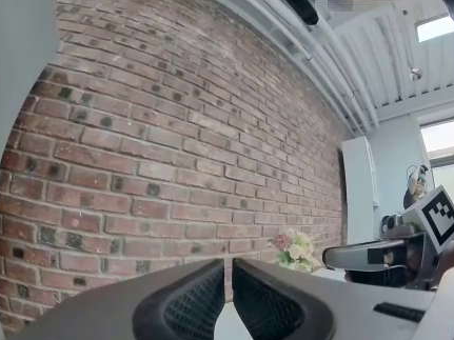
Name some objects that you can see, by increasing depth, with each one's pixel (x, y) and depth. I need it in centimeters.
1. flower bouquet: [295, 248]; 45.2 cm
2. white cabinet: [360, 179]; 132.7 cm

